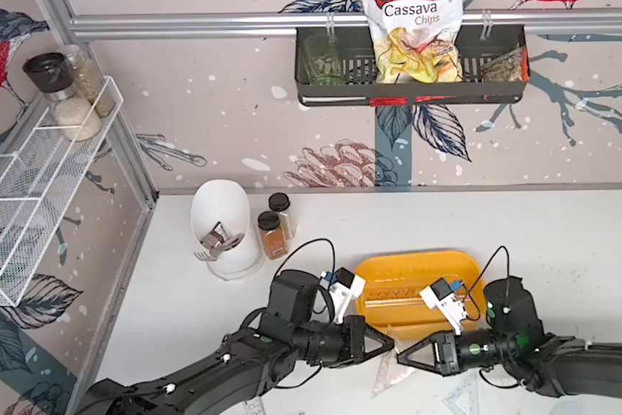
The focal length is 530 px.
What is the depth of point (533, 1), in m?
0.958
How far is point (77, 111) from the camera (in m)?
0.846
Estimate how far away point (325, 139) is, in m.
1.186
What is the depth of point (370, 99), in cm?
91.9
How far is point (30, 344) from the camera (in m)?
0.875
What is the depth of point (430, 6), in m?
0.838
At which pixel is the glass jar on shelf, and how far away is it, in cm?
(89, 80), 86.2 cm
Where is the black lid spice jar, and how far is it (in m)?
(52, 72), 0.785 m
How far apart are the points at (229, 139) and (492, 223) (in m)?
0.616
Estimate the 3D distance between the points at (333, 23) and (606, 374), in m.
0.701
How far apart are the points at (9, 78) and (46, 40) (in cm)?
12.5
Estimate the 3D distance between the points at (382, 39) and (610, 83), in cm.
52.4
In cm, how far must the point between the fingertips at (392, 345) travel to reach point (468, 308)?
13.4
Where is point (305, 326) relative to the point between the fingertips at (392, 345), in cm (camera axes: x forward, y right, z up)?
-8.3, -12.8, 4.6
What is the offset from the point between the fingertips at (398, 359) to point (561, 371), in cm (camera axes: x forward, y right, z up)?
-17.6, 19.6, 2.8
